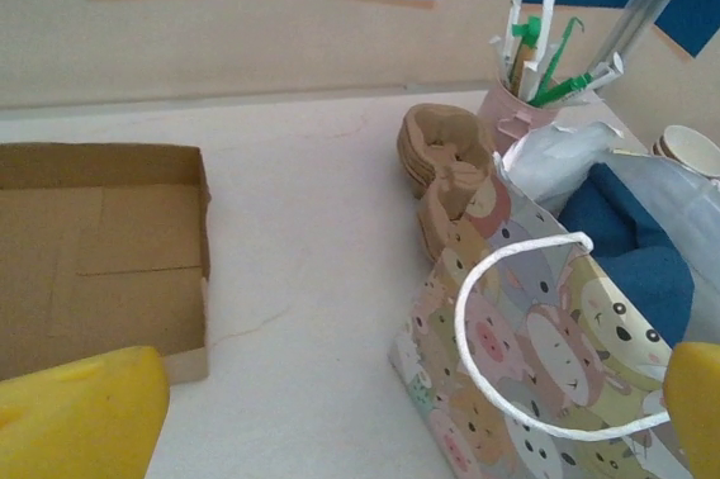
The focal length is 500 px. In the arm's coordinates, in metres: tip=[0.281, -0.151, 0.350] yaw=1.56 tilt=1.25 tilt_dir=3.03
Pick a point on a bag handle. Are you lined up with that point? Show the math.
Bag handle: at (491, 394)
Going straight down, the gripper lands: below the image
Error right in the image: about 0.063 m
Error up in the image: about 0.042 m
Image right, in the arm's axes = (cos(yaw), sin(yaw)) = (cos(1.56), sin(1.56)) = (0.011, 1.000)
Image up, in the arm's axes = (-sin(yaw), cos(yaw)) = (-1.000, 0.011)
Move = error right * image right + error up * image up = 0.063 * (0.011, 1.000) + 0.042 * (-1.000, 0.011) = (-0.041, 0.063) m
New position = tip + move = (0.281, -0.151) + (-0.041, 0.063) = (0.240, -0.088) m
Length of the move = sqrt((-0.041)^2 + 0.063^2) = 0.075 m
Lined up (within 0.02 m)? 0.075 >= 0.02, so no
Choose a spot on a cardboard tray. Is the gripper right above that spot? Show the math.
Cardboard tray: at (105, 242)
Going straight down, the gripper lands: below the image
Error right in the image: about -0.190 m
Error up in the image: about 0.238 m
Image right, in the arm's axes = (cos(yaw), sin(yaw)) = (cos(1.56), sin(1.56)) = (0.011, 1.000)
Image up, in the arm's axes = (-sin(yaw), cos(yaw)) = (-1.000, 0.011)
Move = error right * image right + error up * image up = -0.190 * (0.011, 1.000) + 0.238 * (-1.000, 0.011) = (-0.240, -0.187) m
New position = tip + move = (0.281, -0.151) + (-0.240, -0.187) = (0.041, -0.338) m
Length of the move = sqrt((-0.240)^2 + (-0.187)^2) = 0.304 m
Lined up (within 0.02 m)? 0.304 >= 0.02, so no
